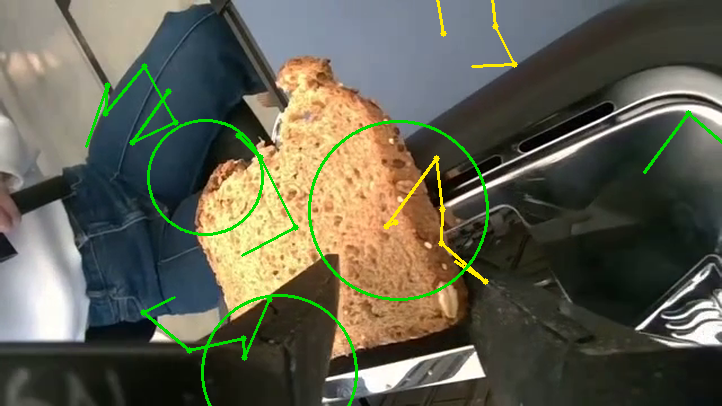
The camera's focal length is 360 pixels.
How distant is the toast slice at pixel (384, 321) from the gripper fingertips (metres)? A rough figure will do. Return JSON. {"value_m": 0.02}
